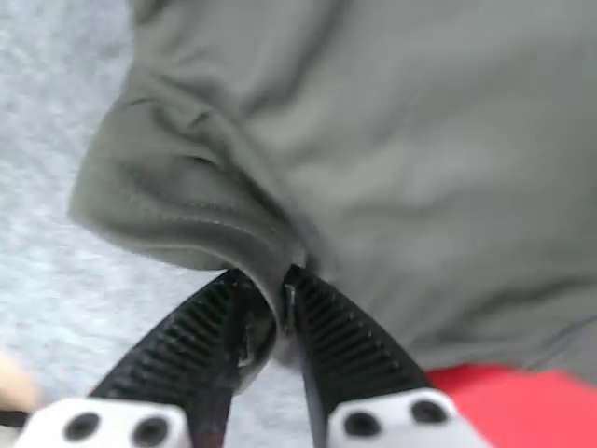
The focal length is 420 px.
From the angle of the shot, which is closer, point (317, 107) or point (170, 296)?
point (317, 107)

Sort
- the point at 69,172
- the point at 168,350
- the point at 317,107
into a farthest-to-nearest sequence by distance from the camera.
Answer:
the point at 69,172
the point at 317,107
the point at 168,350

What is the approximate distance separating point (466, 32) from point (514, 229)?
2.41 inches

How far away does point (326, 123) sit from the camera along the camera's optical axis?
0.404ft

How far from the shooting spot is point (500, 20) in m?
0.109

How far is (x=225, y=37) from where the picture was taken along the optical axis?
0.115 metres

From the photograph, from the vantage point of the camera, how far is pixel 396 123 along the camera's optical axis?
122 millimetres

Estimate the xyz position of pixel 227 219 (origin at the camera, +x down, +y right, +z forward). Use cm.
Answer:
(0.0, -2.1, 13.5)

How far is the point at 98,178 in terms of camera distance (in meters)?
0.135

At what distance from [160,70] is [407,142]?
2.90 inches

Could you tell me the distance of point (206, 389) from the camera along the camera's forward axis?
0.280ft

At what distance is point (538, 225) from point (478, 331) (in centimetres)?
4.1

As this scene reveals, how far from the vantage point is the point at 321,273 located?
147 mm

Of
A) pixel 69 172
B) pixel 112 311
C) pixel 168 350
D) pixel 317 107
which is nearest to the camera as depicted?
pixel 168 350

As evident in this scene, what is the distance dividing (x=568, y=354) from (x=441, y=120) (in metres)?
0.090

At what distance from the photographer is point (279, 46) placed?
11.4 cm

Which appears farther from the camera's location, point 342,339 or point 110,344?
point 110,344

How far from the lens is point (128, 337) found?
17.9 centimetres

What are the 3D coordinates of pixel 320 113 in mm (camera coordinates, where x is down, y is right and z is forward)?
(-30, 8, 122)

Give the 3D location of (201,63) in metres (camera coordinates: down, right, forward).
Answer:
(-0.044, -0.025, 0.119)

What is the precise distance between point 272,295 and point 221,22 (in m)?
0.076

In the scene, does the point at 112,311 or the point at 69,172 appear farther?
the point at 112,311

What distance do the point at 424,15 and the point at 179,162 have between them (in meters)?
0.082
